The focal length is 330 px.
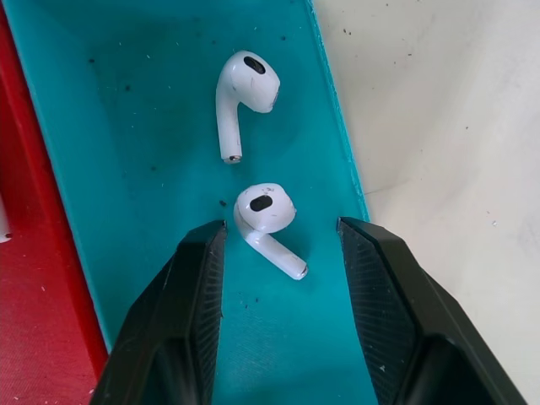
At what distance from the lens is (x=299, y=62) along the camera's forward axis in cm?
11.8

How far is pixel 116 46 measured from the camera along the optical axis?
12.0 centimetres

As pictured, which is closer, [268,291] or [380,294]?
[380,294]

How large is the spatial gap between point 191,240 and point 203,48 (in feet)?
0.247

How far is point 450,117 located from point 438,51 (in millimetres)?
25

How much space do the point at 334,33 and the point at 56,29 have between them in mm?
93

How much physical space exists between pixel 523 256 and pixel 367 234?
9.2 cm

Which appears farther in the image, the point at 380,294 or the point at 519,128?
the point at 519,128

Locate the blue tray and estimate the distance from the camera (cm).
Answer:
(110, 152), 11.6 cm

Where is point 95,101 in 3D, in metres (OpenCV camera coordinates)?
(-0.059, -0.035, 0.115)

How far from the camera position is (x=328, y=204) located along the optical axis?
0.120 meters

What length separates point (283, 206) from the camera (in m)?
0.105

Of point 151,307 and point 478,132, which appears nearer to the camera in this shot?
point 151,307

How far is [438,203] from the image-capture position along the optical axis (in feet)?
0.419

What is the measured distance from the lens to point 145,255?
121 mm

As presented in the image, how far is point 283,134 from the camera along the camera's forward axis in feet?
0.391

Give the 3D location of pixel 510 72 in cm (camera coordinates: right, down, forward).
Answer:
(9.4, -4.9, 12.5)

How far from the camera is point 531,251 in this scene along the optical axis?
12.9 centimetres
